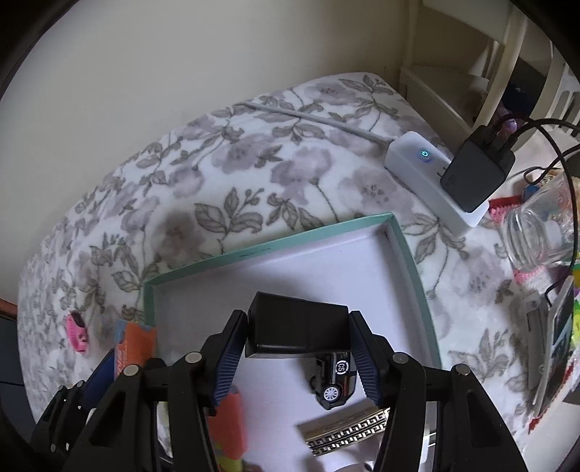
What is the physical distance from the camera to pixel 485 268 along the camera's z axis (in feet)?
0.526

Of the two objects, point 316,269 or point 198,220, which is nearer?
point 316,269

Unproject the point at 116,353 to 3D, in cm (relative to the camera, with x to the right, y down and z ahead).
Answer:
(-11.9, 6.6, 10.4)

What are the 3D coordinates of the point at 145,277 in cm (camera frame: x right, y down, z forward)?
(-16.6, 2.4, 21.1)

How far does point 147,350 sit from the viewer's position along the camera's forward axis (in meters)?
0.111

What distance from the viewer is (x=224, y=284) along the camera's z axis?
191 millimetres

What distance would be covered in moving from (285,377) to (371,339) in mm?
102

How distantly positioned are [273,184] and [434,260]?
0.562 ft

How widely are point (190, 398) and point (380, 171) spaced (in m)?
0.236

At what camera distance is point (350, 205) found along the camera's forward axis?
200 millimetres

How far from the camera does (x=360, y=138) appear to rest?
0.733ft

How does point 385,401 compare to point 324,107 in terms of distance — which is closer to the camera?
point 385,401

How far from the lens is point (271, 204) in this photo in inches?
8.34

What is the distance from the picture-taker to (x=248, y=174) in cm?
22.8

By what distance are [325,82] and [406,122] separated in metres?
0.143

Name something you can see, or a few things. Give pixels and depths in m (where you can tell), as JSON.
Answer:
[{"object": "black charger", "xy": [475, 174], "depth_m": 0.117}, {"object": "black box", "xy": [299, 329], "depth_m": 0.104}, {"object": "white power strip", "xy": [431, 178], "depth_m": 0.168}, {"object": "glass jar", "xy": [540, 225]}, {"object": "black toy car", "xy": [332, 378], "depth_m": 0.128}]

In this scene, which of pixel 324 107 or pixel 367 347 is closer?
pixel 367 347

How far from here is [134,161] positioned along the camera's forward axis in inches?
11.13
